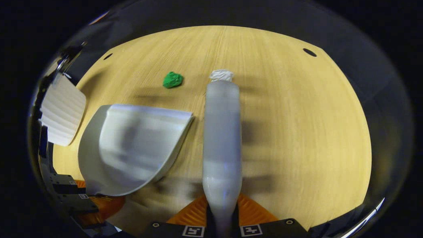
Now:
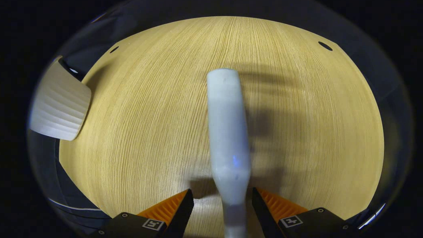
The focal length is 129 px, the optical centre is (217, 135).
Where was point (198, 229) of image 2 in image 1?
hidden
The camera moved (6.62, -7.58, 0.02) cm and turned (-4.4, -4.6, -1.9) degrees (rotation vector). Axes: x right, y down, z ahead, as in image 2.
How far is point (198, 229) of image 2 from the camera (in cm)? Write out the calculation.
Same point in image 1: hidden, so can't triangulate
Depth by eye ~ 14.8 cm
